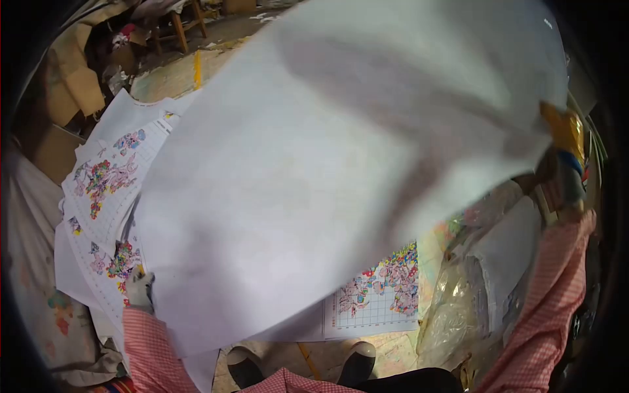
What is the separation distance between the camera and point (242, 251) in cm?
42.8

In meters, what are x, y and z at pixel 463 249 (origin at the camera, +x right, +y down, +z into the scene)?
(0.531, 0.154, 0.526)

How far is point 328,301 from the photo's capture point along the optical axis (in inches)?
20.19

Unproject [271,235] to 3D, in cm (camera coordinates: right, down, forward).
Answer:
(-7.6, 6.6, 41.8)

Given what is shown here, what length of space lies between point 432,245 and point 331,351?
478mm

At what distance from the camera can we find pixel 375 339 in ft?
1.577

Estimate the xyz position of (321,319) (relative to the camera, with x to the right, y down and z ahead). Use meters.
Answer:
(0.039, 0.320, 0.494)

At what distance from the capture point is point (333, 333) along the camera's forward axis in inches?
18.85

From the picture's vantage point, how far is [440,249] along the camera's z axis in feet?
1.935

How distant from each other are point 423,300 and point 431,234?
228 mm

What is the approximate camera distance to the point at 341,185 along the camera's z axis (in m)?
0.379

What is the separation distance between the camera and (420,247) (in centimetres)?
59.5

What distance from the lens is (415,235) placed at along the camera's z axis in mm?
442

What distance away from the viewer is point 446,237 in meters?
0.610
